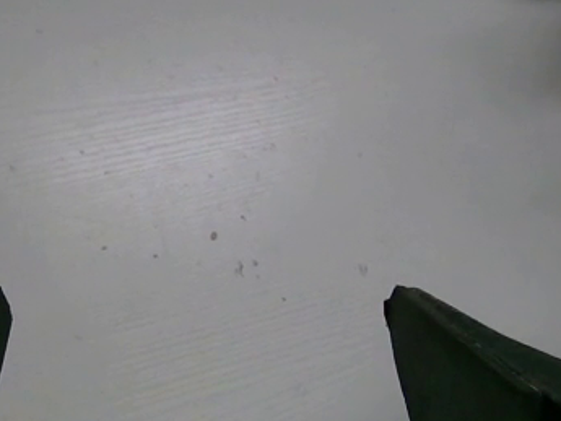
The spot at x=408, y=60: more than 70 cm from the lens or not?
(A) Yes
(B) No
B
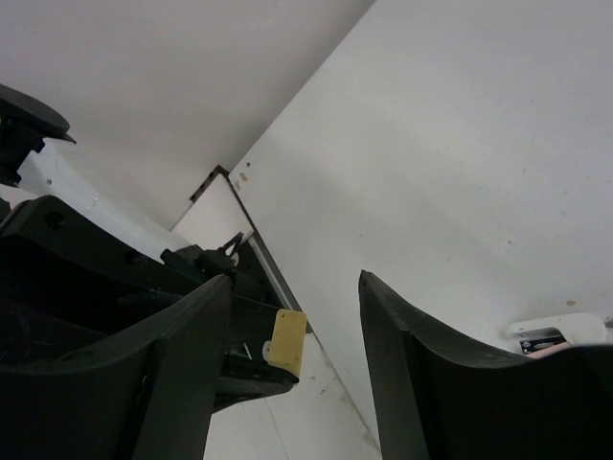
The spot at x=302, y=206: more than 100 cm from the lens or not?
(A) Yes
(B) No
B
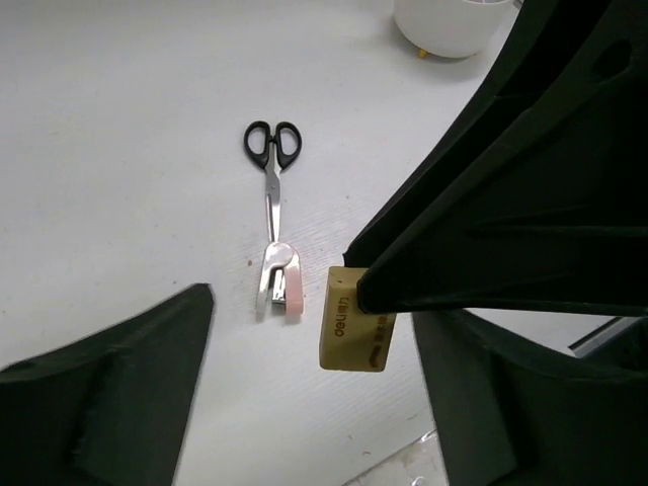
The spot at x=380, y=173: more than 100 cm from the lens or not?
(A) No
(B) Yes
A
